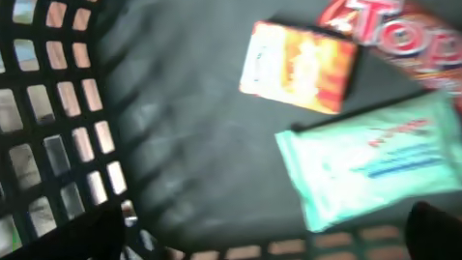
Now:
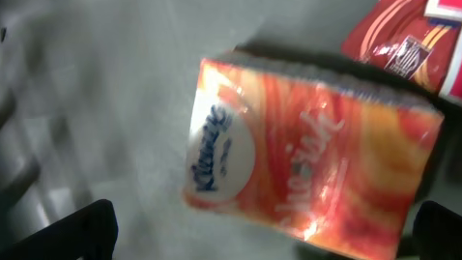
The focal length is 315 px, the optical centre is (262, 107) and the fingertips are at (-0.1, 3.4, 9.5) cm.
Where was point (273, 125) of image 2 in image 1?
[288, 49]
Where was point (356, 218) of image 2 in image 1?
[322, 89]
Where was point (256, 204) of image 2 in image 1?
[279, 86]
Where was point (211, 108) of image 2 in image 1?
[260, 42]
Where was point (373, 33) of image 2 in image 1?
[328, 14]
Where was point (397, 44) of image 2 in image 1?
[337, 19]
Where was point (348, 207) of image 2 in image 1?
[319, 84]
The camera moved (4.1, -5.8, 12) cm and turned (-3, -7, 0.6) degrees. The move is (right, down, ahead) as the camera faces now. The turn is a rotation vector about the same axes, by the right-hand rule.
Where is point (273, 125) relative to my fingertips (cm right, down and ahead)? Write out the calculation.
Match in image 1: (288, 49)
Lens distortion: small
Corrected for the turn = (288, 49) rotated by (3, 7, -0.6) degrees = (327, 30)
Shift in y = 30 - 125 = -95 px
Pixels from centre = 30 - 107 = -77 px
Depth = (focal length · move down - pixels from centre · move ahead) / shift = (315 · (-5.8) - (-77) · 12) / (-95) = (-1827 - (-924)) / (-95) = -903 / (-95) = 9.5 cm
Right of the camera = (x - centre x) · depth / focal length = (273 - 262) · 9.5 / 315 = 0.3 cm
Down from the camera = (y - centre y) · depth / focal length = (125 - 107) · 9.5 / 315 = 0.5 cm
Offset = (right, down, depth) - fingertips = (0.3, 0.5, 9.5) - (-0.1, 3.4, 9.5) = (0.4, -2.9, 0.0) cm
Between the fingers? no
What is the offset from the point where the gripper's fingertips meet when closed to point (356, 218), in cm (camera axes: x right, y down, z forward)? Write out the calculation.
Match in image 1: (322, 89)
Lens distortion: small
Corrected for the turn = (322, 89) rotated by (3, 7, -0.6) degrees = (363, 71)
Shift in y = 71 - 218 = -147 px
Pixels from centre = 71 - 107 = -36 px
Depth = (focal length · move down - pixels from centre · move ahead) / shift = (315 · (-5.8) - (-36) · 12) / (-147) = (-1827 - (-432)) / (-147) = -1395 / (-147) = 9.5 cm
Right of the camera = (x - centre x) · depth / focal length = (356 - 262) · 9.5 / 315 = 2.8 cm
Down from the camera = (y - centre y) · depth / focal length = (218 - 107) · 9.5 / 315 = 3.3 cm
Offset = (right, down, depth) - fingertips = (2.8, 3.3, 9.5) - (-0.1, 3.4, 9.5) = (2.9, -0.1, 0.0) cm
Between the fingers? maybe
